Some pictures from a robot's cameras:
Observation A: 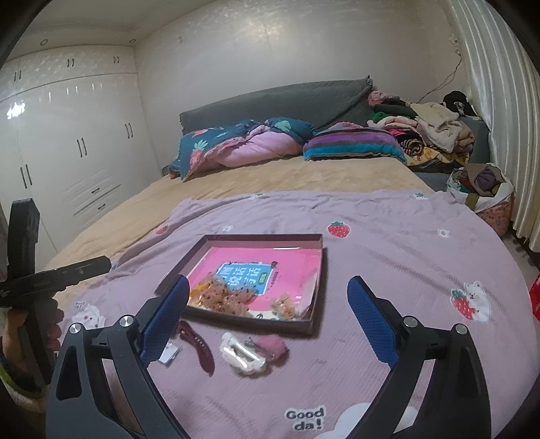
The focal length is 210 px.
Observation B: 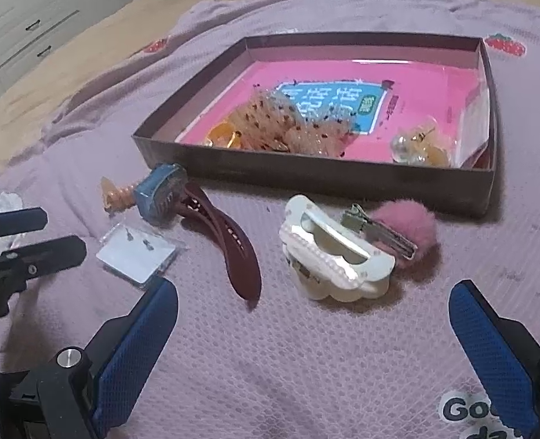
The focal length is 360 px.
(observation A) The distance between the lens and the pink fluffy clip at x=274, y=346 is 237 mm.
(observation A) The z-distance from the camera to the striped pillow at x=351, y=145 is 1074 mm.
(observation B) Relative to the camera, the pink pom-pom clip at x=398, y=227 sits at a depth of 184 mm.
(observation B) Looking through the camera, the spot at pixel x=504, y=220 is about 194 mm away.
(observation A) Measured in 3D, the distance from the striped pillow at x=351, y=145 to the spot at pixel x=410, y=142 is 605 mm.
